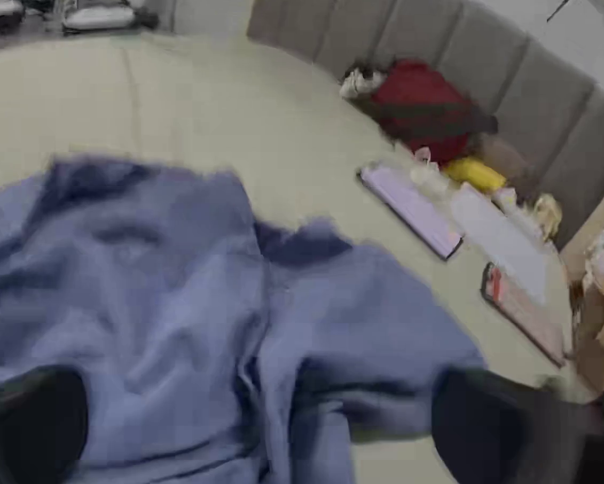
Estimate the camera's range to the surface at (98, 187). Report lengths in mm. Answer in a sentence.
The camera is 189 mm from the surface at (98, 187).
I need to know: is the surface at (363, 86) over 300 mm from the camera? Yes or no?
yes
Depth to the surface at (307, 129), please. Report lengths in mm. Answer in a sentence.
It's 449 mm away.
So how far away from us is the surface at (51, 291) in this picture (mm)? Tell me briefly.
135 mm, roughly.
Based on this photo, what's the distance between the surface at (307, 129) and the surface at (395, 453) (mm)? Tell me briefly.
About 426 mm apart.
